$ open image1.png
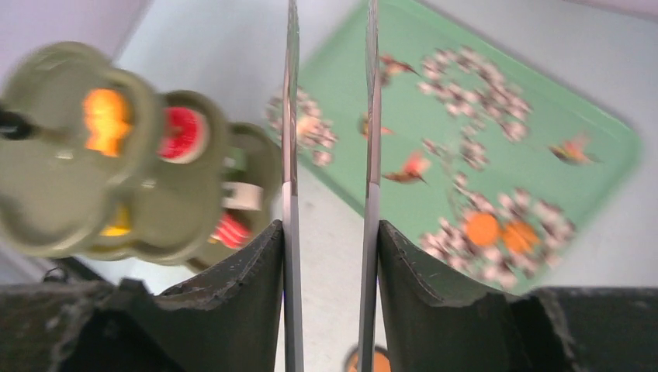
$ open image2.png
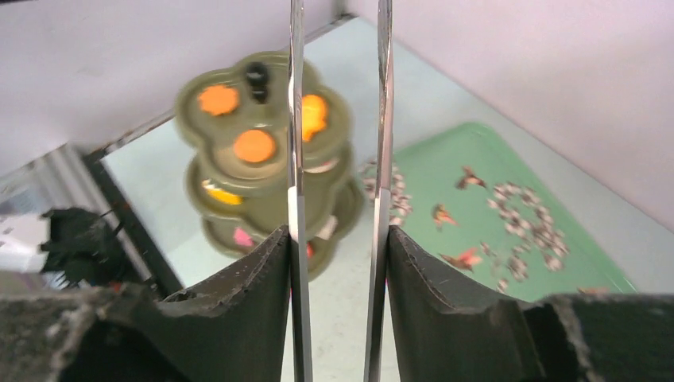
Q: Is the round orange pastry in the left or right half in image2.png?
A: left
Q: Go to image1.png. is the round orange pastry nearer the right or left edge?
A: right
